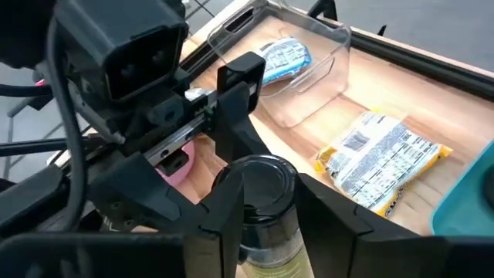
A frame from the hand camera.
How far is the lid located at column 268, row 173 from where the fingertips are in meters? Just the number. 0.014
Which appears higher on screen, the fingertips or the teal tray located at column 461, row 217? the fingertips
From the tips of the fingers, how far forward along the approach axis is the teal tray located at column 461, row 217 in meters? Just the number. 0.136
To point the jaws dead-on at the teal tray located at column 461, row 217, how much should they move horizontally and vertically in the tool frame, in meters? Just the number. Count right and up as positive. [0.231, -0.123]
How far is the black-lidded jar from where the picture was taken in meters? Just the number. 0.120
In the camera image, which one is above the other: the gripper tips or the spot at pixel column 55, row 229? the gripper tips
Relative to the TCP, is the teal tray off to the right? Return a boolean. true
